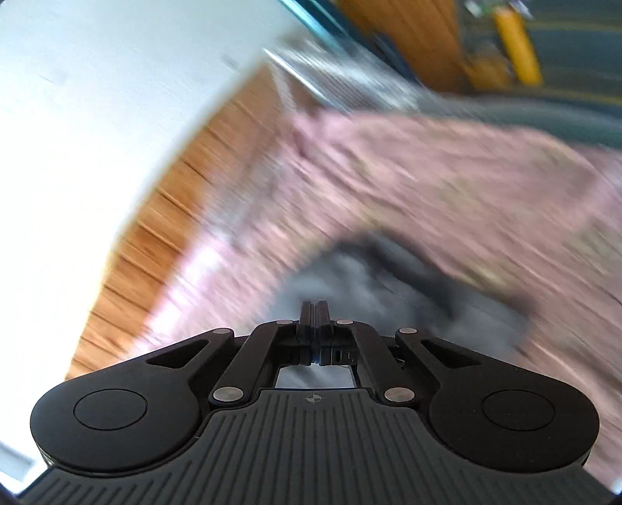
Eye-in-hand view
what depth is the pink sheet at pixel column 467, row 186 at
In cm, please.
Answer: 30.6 cm
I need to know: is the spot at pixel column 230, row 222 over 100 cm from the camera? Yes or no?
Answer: no
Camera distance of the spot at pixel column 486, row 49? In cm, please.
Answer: 77.7 cm
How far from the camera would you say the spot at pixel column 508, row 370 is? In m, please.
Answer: 0.060 m
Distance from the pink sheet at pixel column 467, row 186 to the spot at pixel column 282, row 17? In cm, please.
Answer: 59.9 cm
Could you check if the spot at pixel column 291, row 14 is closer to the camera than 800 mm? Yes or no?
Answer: yes
